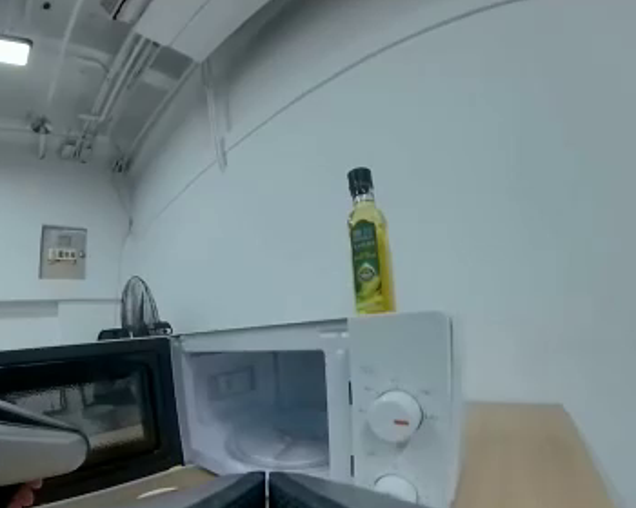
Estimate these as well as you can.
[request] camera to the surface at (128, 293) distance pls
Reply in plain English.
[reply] The surface at (128, 293) sits 1.542 m from the camera.
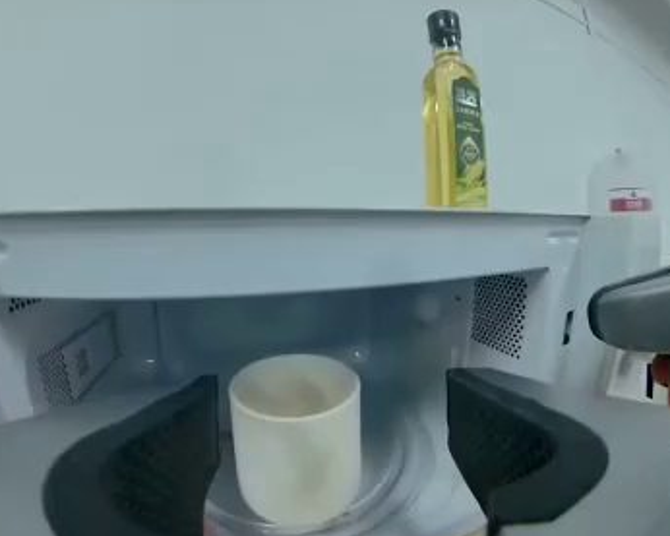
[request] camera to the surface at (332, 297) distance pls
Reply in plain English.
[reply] The surface at (332, 297) sits 0.390 m from the camera.
